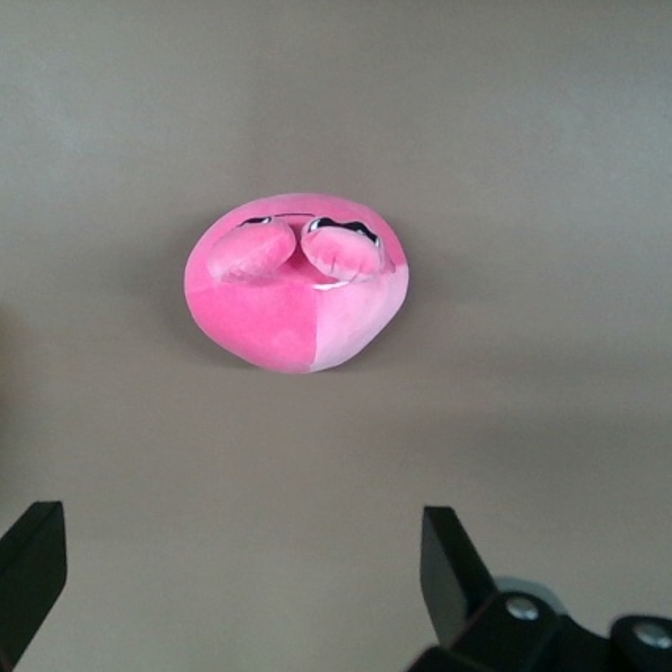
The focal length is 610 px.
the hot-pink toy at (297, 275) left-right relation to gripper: Right.
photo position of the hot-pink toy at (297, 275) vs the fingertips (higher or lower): Higher.
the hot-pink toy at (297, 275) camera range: 16.5in.
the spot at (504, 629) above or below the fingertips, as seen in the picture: Below.
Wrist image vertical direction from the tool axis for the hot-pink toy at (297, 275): Up.
